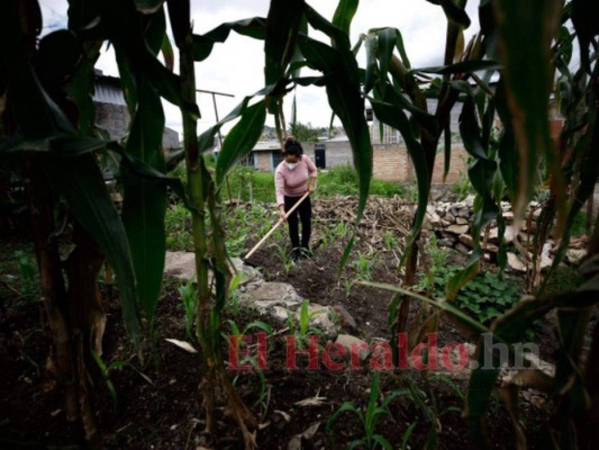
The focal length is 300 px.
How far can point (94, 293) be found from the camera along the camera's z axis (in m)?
0.62

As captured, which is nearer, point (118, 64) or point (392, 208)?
point (118, 64)

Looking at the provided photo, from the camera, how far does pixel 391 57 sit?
2.06 feet

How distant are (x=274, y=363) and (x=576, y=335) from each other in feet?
2.69

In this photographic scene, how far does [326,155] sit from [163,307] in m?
15.1

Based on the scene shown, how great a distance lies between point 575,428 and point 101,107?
3752mm

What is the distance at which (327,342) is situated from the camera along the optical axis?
1211 mm

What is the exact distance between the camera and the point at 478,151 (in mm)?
618

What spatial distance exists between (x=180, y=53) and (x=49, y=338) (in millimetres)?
687

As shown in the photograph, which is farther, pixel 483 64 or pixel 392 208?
pixel 392 208

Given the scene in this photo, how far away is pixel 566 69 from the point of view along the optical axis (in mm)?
1064

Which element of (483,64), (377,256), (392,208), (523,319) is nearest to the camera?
(523,319)

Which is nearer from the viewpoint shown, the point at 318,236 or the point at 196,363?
the point at 196,363

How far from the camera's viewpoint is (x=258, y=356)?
39.6 inches

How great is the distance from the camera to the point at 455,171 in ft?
26.6

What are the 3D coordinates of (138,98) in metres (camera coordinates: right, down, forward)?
(-0.28, -0.22, 0.51)

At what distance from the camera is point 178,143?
7105 mm

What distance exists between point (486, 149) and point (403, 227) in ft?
0.90

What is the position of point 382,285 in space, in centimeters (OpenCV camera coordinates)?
(15, 11, 54)

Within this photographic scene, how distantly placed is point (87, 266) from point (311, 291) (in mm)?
1648

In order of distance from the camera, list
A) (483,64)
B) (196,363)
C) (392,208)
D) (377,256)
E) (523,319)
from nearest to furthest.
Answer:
(523,319) < (483,64) < (196,363) < (377,256) < (392,208)

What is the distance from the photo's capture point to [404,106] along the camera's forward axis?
0.59 meters

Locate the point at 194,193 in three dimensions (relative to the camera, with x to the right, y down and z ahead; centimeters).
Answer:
(-20, -6, 58)
